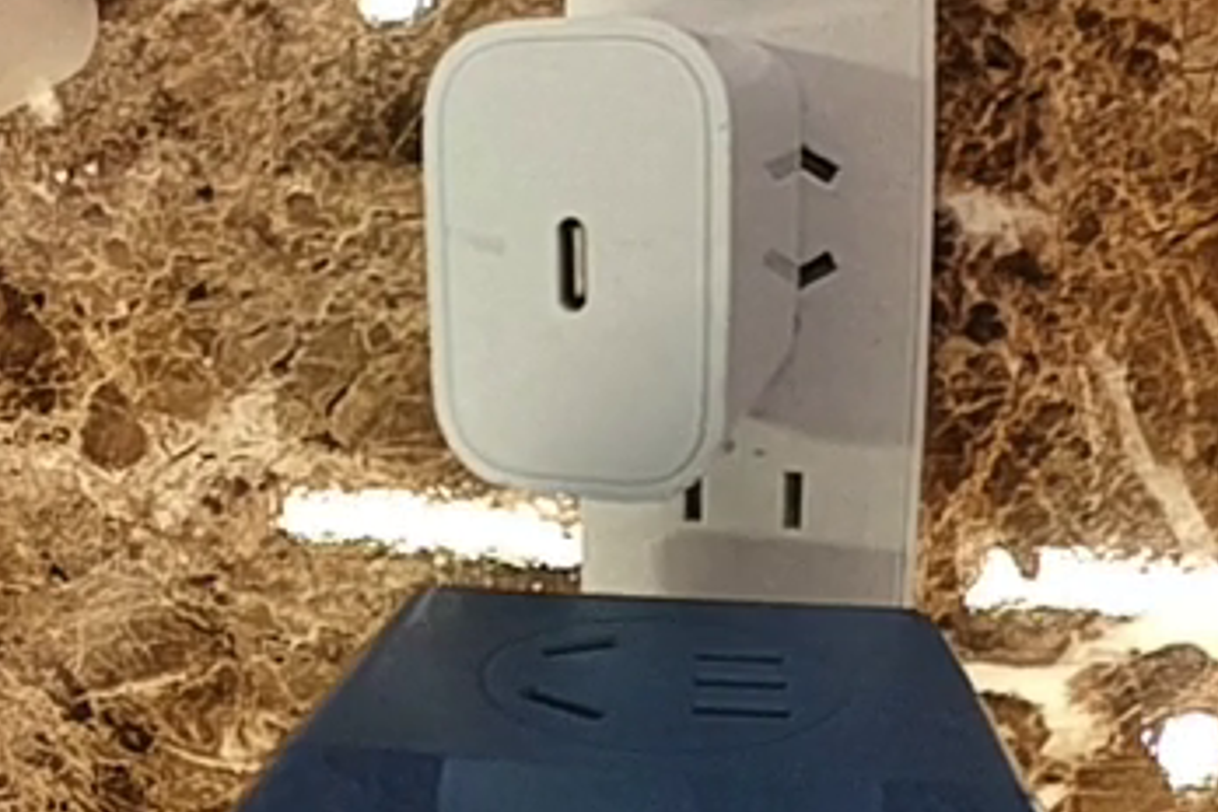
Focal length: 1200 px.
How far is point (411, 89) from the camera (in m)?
0.173
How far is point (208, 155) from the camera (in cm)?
18.7
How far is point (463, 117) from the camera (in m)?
0.100
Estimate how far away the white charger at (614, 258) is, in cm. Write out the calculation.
Actual span ≈ 4.2 cm
Opposite edges: (614, 19), (614, 498)
Span in the image = 498 - 19 = 479 px
Depth = focal length · actual span / span in the image = 1200 · 4.2 / 479 = 10.5 cm
